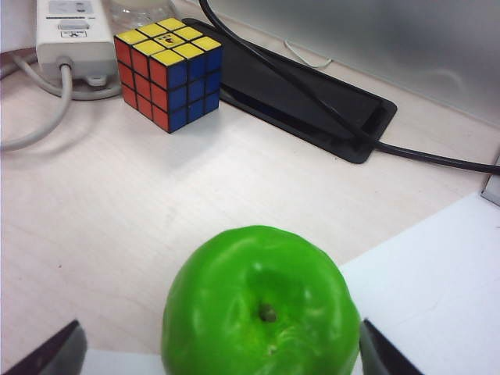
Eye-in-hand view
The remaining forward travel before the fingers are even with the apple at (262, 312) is 0.8 in.
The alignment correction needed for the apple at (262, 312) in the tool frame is 0.4 in to the right and 0.8 in down.
